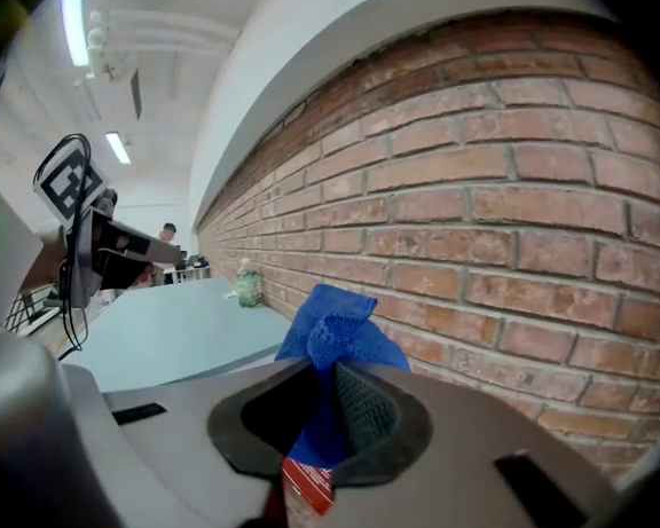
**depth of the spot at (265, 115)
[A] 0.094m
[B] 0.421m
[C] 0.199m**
[B]

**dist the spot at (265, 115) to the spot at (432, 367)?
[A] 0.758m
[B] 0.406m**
[A]

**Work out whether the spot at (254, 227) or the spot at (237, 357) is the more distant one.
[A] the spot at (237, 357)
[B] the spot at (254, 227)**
[B]

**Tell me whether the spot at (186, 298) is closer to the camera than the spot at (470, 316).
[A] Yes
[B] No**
[B]

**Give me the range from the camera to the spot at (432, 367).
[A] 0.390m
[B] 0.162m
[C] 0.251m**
[C]

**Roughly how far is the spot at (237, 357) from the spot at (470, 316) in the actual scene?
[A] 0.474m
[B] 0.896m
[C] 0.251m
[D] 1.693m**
[A]

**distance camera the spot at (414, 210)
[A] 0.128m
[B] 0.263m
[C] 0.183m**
[B]

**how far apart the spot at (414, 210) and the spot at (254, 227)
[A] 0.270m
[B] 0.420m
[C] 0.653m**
[C]

